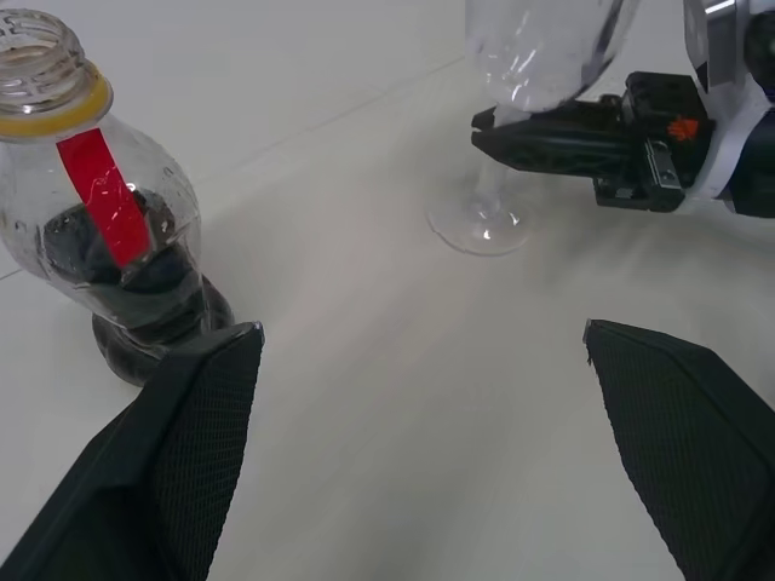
- Judging by the image, how wide do you think the red label strip is?
- 11 mm
- What is the longest measurement of the red label strip?
Options: 35 mm | 21 mm
- 35 mm
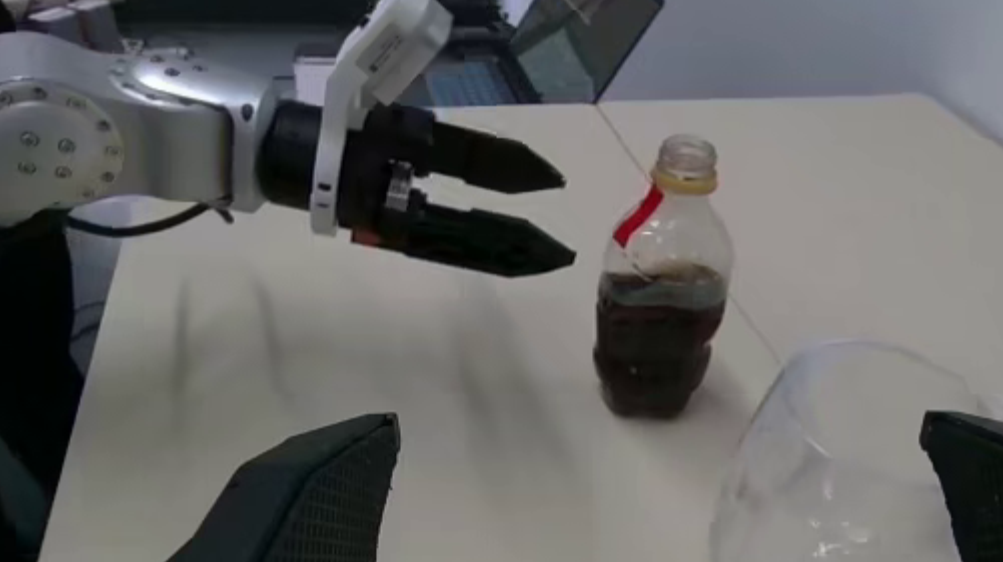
- Judging by the image, how wide do you think the drink at (657, 321) is?
Options: 57 mm | 119 mm
- 57 mm
